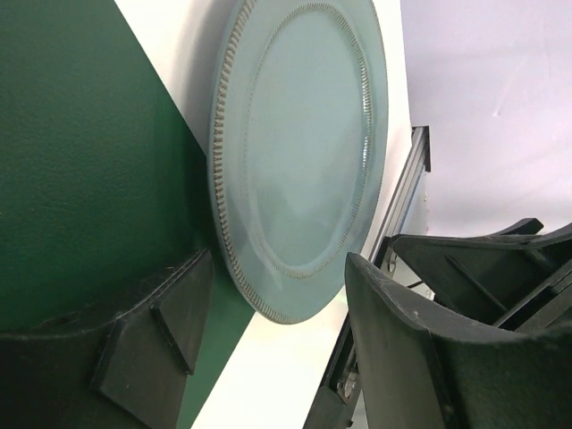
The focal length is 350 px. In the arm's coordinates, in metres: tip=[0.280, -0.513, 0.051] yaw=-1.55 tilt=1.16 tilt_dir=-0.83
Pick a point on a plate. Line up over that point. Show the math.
Plate: at (297, 149)
Going straight down, the gripper lands at: (239, 247)
Gap right in the picture ≈ 0.068 m
Gap up in the picture ≈ 0.041 m
Picture right, in the arm's axes = (cos(yaw), sin(yaw)) = (cos(-1.55), sin(-1.55)) = (0.021, -1.000)
Picture up, in the arm's axes = (-sin(yaw), cos(yaw)) = (1.000, 0.021)
Move = gap right × picture right + gap up × picture up = 0.068 × (0.021, -1.000) + 0.041 × (1.000, 0.021) = (0.042, -0.067) m
Target = tip + move = (0.280, -0.513) + (0.042, -0.067) = (0.322, -0.580) m
Length of the move = √(0.042² + (-0.067)²) = 0.079 m
Lined up to begin with (within 0.02 m)? 0.079 ≥ 0.02, so no
